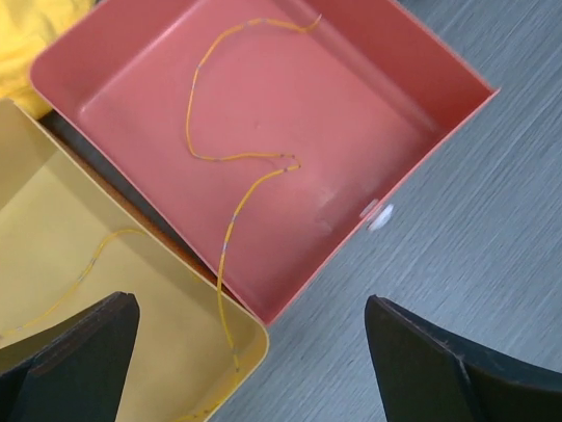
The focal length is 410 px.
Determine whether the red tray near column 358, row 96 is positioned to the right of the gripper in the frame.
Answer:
Yep
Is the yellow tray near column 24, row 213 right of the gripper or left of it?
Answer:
Left, that's it.
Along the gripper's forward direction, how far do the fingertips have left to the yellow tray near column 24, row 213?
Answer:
I'd say 115 millimetres.
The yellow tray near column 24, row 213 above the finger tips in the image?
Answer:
Yep.
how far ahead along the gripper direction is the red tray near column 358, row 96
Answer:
Roughly 185 millimetres.
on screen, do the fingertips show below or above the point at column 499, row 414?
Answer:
The fingertips appear above the point at column 499, row 414 in the photo.
